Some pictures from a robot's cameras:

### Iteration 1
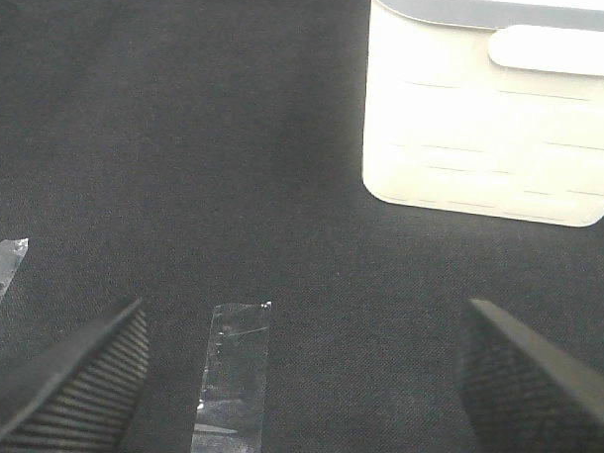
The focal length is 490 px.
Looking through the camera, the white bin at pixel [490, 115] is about 0.338 meters away.

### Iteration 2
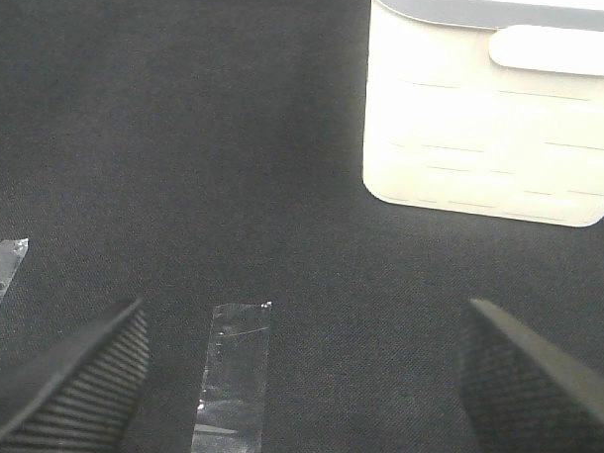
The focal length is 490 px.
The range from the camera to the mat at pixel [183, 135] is 0.494 meters.

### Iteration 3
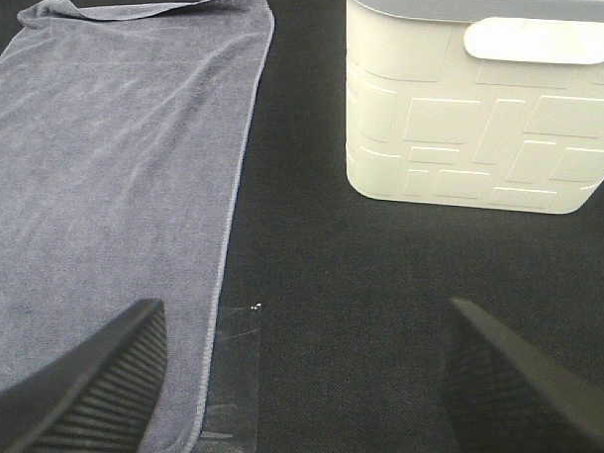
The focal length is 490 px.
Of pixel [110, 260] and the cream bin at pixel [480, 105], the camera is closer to the cream bin at pixel [480, 105].
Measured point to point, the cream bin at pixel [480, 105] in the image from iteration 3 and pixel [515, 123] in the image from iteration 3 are 0.031 meters apart.
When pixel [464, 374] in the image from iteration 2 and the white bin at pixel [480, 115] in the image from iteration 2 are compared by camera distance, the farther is the white bin at pixel [480, 115] in the image from iteration 2.
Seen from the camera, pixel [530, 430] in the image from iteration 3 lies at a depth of 0.081 meters.
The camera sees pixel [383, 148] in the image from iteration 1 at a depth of 0.393 meters.
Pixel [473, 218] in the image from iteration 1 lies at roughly 0.437 meters from the camera.
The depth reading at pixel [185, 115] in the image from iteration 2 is 0.513 meters.
